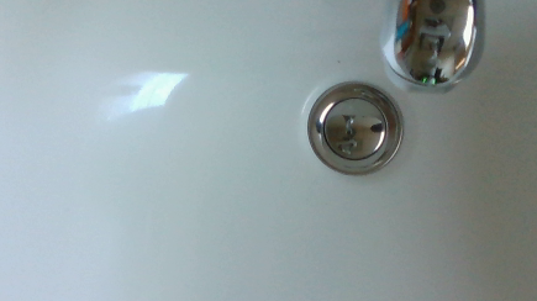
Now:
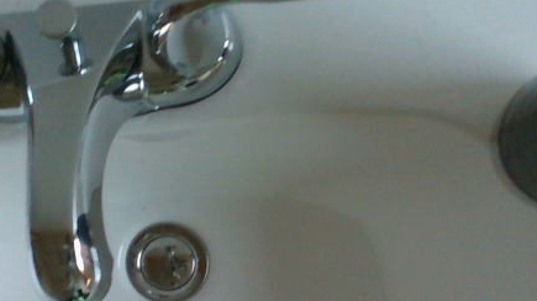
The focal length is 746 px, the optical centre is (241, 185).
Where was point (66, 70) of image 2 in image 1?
out of view
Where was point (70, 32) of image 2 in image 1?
out of view
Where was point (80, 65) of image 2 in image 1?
out of view
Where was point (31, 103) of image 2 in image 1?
out of view
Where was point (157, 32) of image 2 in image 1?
out of view
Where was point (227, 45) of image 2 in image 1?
out of view
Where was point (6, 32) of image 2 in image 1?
out of view
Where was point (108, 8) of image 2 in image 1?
out of view
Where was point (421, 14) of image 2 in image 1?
out of view
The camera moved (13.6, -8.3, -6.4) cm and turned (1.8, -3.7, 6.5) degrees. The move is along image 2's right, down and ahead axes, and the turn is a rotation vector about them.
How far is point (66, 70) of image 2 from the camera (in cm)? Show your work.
Match in image 1: out of view, so can't triangulate
Depth by eye ~ 31.2 cm
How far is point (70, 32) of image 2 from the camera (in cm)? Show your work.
Match in image 1: out of view, so can't triangulate
Depth by eye ~ 31.4 cm
